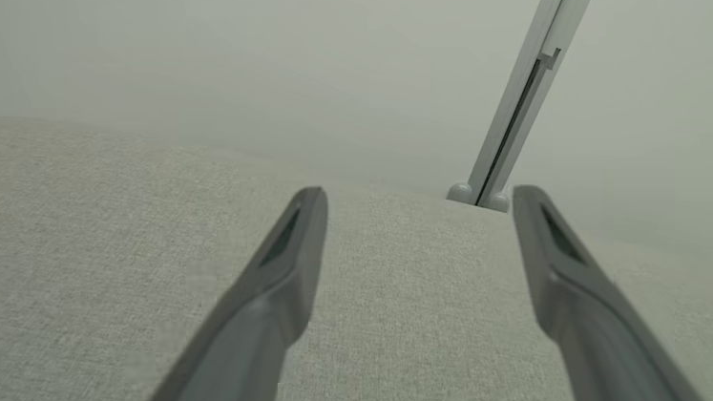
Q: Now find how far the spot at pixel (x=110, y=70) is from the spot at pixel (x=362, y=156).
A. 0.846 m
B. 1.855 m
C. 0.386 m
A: C
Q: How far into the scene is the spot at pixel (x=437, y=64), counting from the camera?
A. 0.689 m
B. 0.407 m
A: A
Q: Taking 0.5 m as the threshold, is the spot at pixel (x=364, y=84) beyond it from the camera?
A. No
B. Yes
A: B
